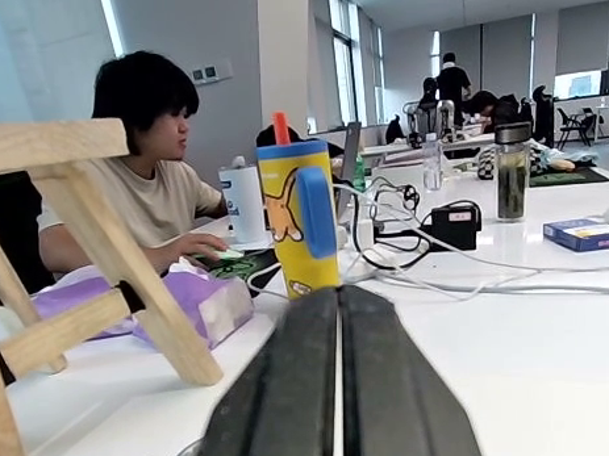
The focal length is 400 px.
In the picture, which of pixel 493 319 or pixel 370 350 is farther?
pixel 493 319

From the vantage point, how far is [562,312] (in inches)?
16.21

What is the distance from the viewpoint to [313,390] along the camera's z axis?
0.201 ft

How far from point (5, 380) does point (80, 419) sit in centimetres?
14.7

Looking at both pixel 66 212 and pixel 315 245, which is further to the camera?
pixel 315 245

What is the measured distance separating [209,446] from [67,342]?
0.858 ft

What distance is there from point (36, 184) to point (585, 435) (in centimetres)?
41.7

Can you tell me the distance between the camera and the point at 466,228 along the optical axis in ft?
2.15

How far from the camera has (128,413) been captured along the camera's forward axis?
1.144 feet

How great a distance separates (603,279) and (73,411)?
1.988ft

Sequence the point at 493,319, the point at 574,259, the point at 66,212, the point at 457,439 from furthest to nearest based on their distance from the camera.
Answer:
the point at 574,259, the point at 493,319, the point at 66,212, the point at 457,439

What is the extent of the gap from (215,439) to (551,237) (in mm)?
730

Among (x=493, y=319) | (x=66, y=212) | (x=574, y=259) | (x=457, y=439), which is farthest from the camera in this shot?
(x=574, y=259)

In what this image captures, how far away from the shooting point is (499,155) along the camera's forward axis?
78.5 cm

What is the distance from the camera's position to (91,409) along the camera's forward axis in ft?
1.20

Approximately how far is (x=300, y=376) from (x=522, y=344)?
378mm

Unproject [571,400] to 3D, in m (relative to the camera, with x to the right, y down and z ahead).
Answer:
(0.203, 0.130, 0.280)

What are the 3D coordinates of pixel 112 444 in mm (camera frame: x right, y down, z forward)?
(-155, 174, 310)

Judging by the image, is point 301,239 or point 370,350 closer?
point 370,350

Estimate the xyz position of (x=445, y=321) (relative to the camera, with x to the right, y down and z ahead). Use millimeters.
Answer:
(159, 105, 433)

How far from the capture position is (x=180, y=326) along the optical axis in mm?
347

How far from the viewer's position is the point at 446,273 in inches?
22.48

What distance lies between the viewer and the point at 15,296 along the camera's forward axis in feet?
1.28
